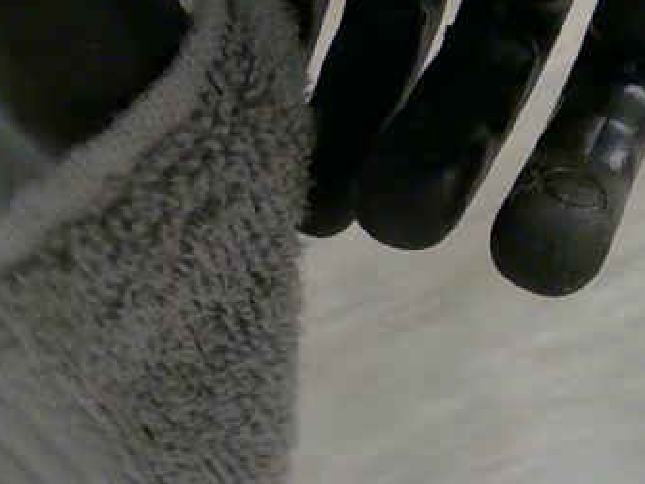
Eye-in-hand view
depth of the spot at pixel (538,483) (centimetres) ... 52.2
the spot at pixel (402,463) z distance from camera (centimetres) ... 55.8
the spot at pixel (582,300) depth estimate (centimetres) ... 55.8
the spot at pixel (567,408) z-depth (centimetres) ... 53.3
